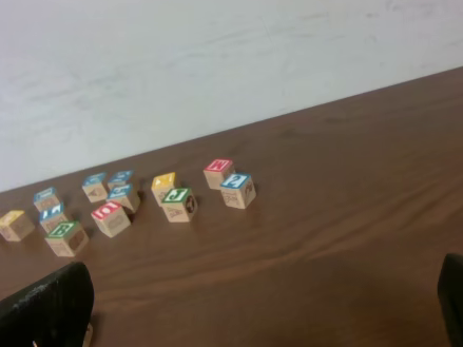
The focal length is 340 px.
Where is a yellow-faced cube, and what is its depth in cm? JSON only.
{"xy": [14, 225], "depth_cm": 45.5}
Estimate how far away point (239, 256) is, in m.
0.34
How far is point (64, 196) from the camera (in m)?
0.55
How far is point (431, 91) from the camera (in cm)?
57.5
